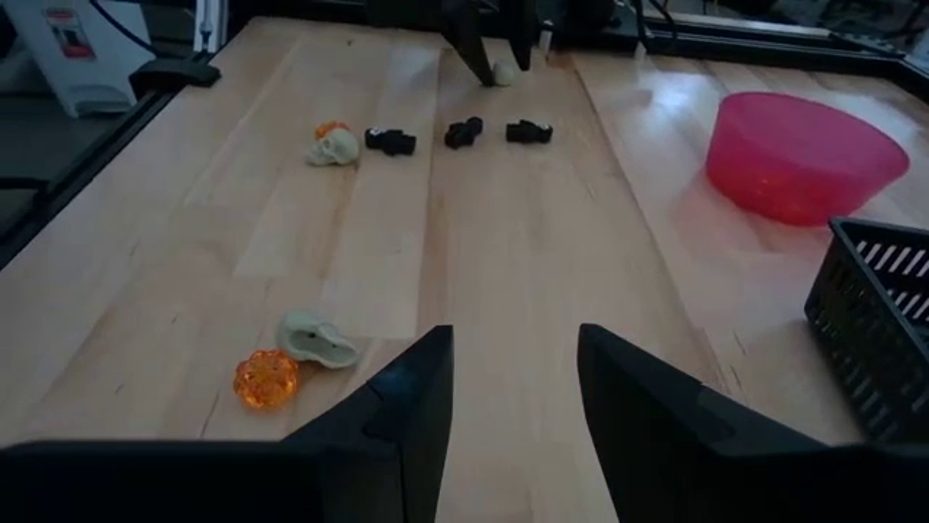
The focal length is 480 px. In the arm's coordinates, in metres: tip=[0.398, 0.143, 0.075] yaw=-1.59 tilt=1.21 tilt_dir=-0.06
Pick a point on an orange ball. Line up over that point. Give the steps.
Orange ball: pixel (267, 379)
Spot straight below the gripper: (474, 500)
Error right in the image ≈ -0.082 m
Error up in the image ≈ 0.038 m
Image right, in the arm's axes = (cos(yaw), sin(yaw)) = (cos(-1.59), sin(-1.59)) = (-0.019, -1.000)
Image up, in the arm's axes = (-sin(yaw), cos(yaw)) = (1.000, -0.019)
Move = error right × image right + error up × image up = -0.082 × (-0.019, -1.000) + 0.038 × (1.000, -0.019) = (0.040, 0.081) m
Goal = tip + move = (0.398, 0.143) + (0.040, 0.081) = (0.438, 0.224) m
Length of the move = √(0.040² + 0.081²) = 0.090 m
Lined up already (within 0.02 m)? 0.090 ≥ 0.02, so no
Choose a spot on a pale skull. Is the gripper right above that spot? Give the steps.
Pale skull: pixel (315, 337)
Spot straight below the gripper: (474, 500)
Error right in the image ≈ -0.067 m
Error up in the image ≈ 0.059 m
Image right, in the arm's axes = (cos(yaw), sin(yaw)) = (cos(-1.59), sin(-1.59)) = (-0.019, -1.000)
Image up, in the arm's axes = (-sin(yaw), cos(yaw)) = (1.000, -0.019)
Move = error right × image right + error up × image up = -0.067 × (-0.019, -1.000) + 0.059 × (1.000, -0.019) = (0.060, 0.066) m
Goal = tip + move = (0.398, 0.143) + (0.060, 0.066) = (0.458, 0.209) m
Length of the move = √(0.060² + 0.066²) = 0.089 m
Lined up (within 0.02 m)? 0.089 ≥ 0.02, so no
